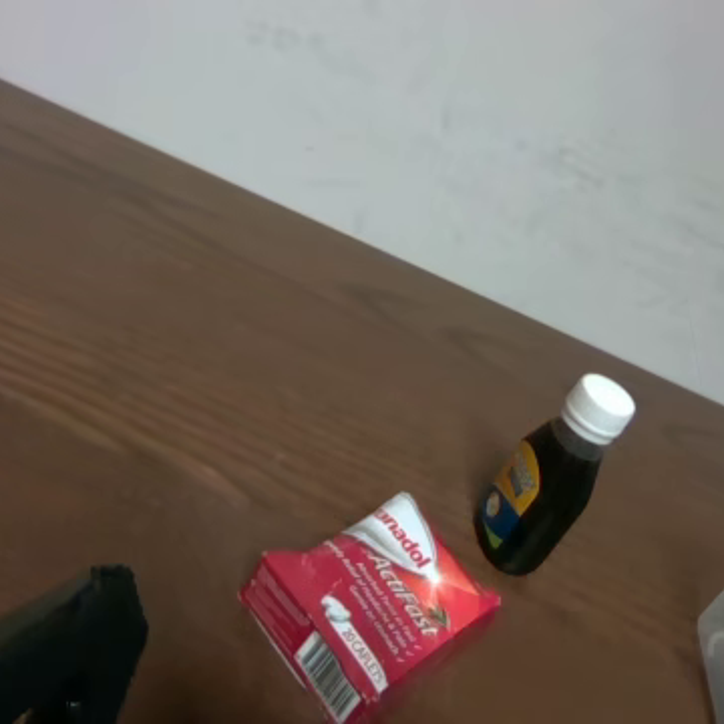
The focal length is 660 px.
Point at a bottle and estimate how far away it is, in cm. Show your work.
Pixel: (535, 499)
Opposite edges: (518, 448), (589, 498)
Span in pixels = sqrt((589 - 518)^2 + (498 - 448)^2) = 87 px
Actual span: about 4.2 cm
Distance = focal length * actual span / span in pixels = 660 * 4.2 / 87 = 31.9 cm
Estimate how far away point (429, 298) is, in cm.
57.1
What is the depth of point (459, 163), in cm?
56.5
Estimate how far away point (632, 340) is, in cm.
63.2
